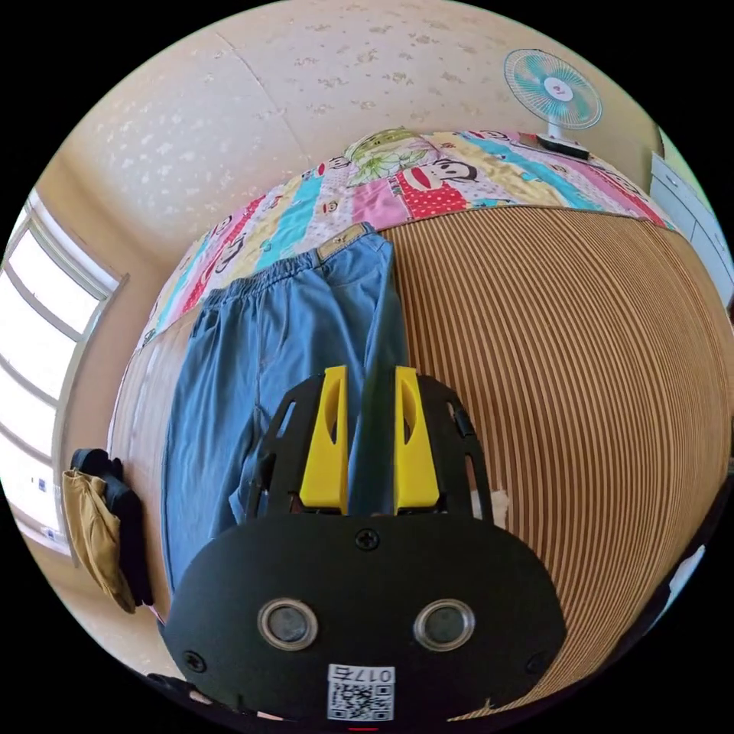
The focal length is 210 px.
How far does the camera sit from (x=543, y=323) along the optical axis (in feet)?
0.516

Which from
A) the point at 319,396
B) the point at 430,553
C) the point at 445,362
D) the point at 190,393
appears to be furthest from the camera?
the point at 190,393

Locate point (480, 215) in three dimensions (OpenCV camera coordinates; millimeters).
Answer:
(167, -235, 239)

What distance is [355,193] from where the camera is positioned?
1.348 ft

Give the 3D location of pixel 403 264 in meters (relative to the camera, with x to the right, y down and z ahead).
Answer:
(0.044, -0.136, 0.242)

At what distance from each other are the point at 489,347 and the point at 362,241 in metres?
0.197

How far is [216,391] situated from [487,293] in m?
0.328

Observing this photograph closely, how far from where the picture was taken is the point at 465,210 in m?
0.254

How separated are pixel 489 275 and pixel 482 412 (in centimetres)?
15.0

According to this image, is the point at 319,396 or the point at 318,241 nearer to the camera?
the point at 319,396

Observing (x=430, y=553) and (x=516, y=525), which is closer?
(x=430, y=553)

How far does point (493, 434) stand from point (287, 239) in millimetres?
501

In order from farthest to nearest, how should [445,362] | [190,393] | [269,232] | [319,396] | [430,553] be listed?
1. [269,232]
2. [190,393]
3. [445,362]
4. [319,396]
5. [430,553]

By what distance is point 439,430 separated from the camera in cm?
8.0

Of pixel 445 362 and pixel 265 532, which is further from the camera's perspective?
pixel 445 362

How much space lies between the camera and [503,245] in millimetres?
205

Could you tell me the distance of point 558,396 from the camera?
0.429 ft

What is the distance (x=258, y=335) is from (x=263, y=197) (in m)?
1.006

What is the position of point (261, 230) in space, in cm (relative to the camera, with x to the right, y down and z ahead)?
(-30.6, -41.8, 49.3)

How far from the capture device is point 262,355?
227 millimetres

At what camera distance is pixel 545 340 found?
151 millimetres

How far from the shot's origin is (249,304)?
275 millimetres

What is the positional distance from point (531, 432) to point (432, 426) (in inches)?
4.38
